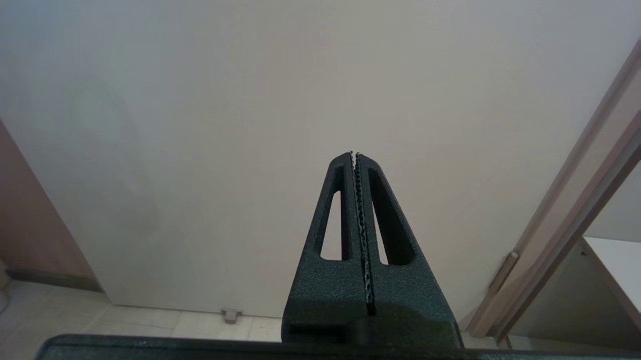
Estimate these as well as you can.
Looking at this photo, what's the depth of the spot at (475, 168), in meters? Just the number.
0.481
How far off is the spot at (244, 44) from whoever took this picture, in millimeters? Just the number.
385
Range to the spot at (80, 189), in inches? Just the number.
22.0
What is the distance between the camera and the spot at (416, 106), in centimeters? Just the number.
42.9
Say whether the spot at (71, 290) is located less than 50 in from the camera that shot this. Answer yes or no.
yes
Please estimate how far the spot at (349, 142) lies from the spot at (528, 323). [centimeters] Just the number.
53.5
